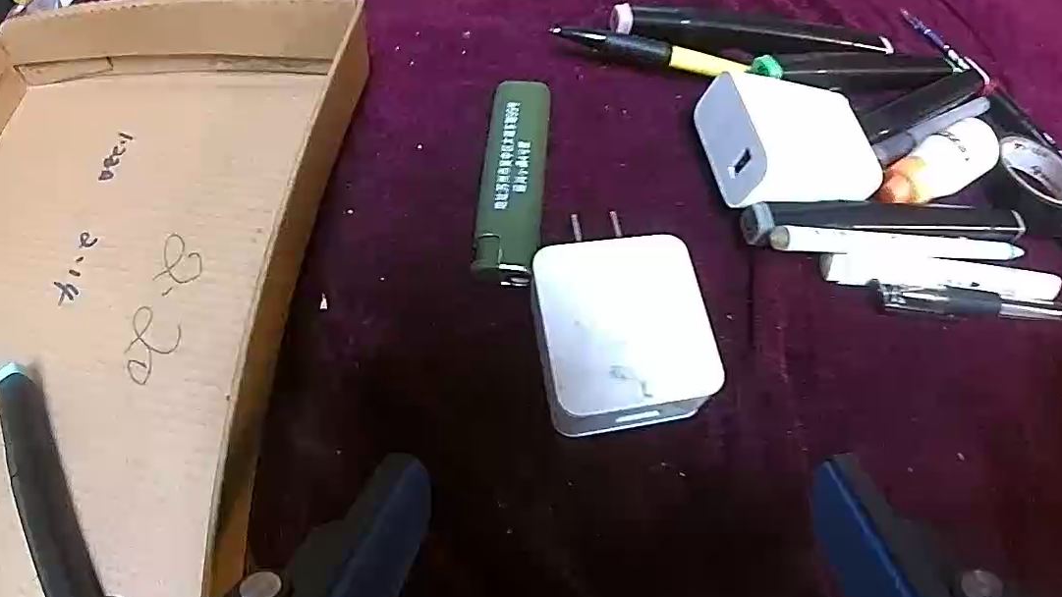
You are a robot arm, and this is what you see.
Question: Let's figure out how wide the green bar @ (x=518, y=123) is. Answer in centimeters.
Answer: 2.0 cm.

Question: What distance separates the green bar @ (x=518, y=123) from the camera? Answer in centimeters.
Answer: 20.1 cm.

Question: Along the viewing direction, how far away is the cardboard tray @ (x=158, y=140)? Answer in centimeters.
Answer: 17.1 cm.

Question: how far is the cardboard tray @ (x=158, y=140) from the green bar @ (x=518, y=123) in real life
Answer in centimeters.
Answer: 14.0 cm.

